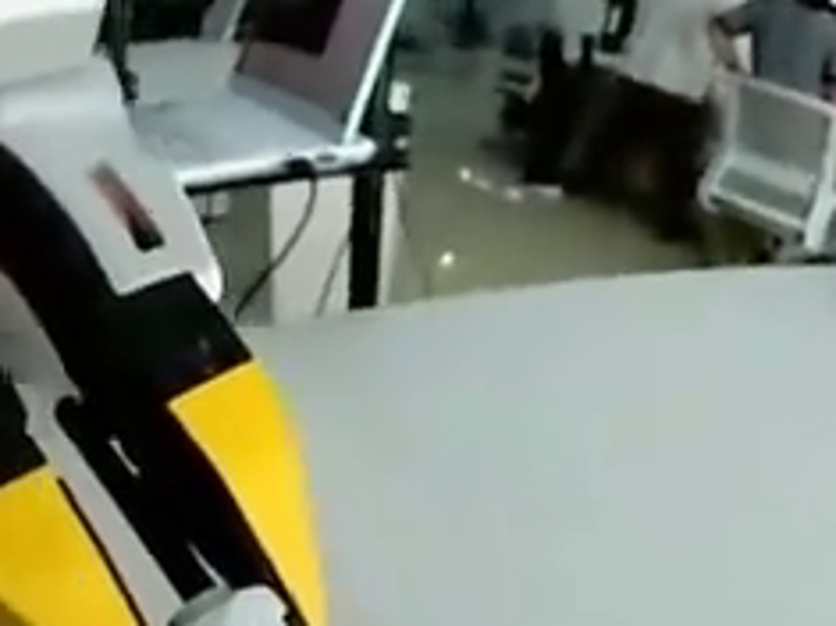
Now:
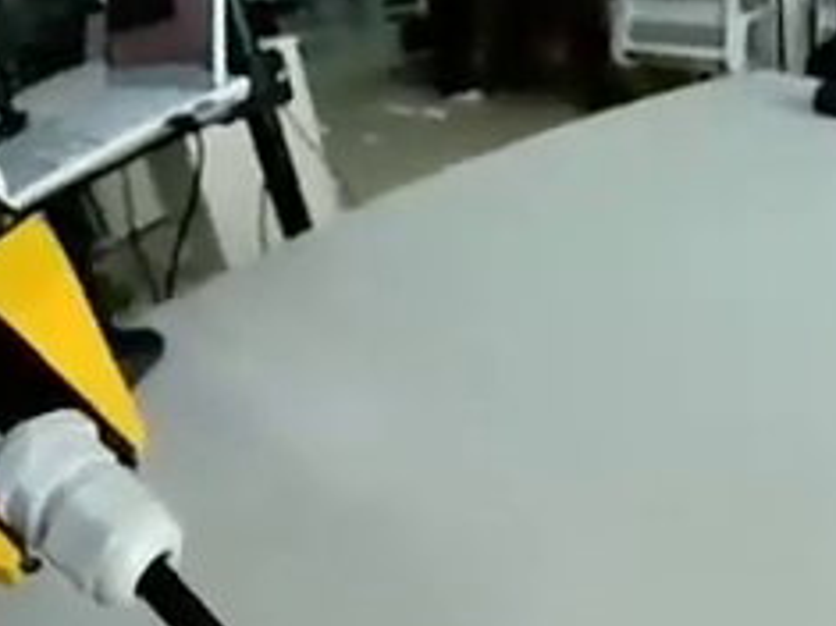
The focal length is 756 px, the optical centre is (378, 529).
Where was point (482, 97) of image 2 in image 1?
[561, 195]
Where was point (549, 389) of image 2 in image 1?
[573, 553]
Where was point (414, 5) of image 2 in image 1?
[526, 85]
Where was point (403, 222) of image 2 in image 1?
[478, 327]
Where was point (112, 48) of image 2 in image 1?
[246, 51]
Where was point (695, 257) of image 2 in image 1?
[738, 455]
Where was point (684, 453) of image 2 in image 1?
out of view
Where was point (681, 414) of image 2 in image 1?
[688, 615]
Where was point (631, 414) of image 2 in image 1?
[643, 602]
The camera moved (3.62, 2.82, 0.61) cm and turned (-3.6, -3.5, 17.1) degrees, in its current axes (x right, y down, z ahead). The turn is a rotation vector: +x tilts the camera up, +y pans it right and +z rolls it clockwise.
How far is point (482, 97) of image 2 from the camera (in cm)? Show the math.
In image 1: (561, 195)
Lens distortion: too large to triangulate
Estimated depth ≈ 337.5 cm
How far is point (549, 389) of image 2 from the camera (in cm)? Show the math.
In image 1: (573, 553)
Lens distortion: small
Without the rotation = (573, 553) rotated by (3.6, 3.5, -17.1) degrees = (614, 440)
Disparity in x = 614 - 549 = 65 px
Pixels from centre = 614 - 378 = 236 px
Depth = (focal length × move right - pixels from centre × move ahead) / disparity = (756 × 3.62 - 236 × 0.61) / 65 = (2736.72 - 143.96) / 65 = 2592.76 / 65 = 39.9 cm
